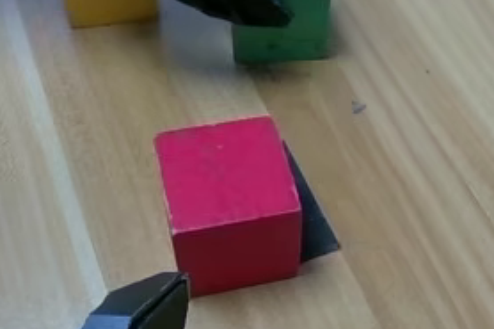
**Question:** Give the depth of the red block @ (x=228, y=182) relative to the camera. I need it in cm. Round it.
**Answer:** ~21 cm

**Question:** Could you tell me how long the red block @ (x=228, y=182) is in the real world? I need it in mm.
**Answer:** ~53 mm

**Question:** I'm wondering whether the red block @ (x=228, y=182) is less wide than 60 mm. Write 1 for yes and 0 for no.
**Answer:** 1

